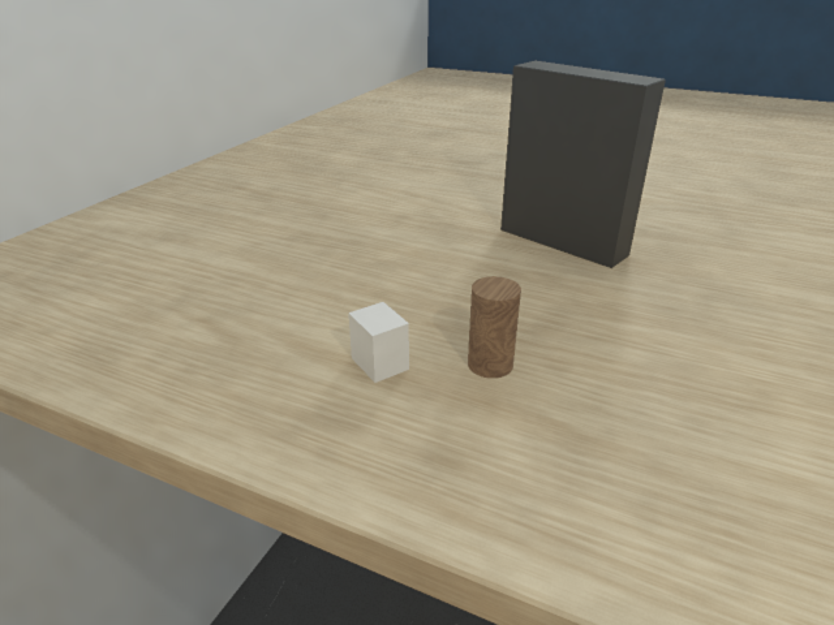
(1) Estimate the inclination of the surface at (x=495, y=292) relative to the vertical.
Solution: 90 deg
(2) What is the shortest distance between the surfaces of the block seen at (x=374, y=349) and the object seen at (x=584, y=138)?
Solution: 0.23 meters
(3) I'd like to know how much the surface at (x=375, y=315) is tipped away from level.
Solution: 0 deg
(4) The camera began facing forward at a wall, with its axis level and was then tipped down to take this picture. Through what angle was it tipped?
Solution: 32 deg
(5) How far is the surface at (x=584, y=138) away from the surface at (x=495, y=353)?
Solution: 0.23 meters
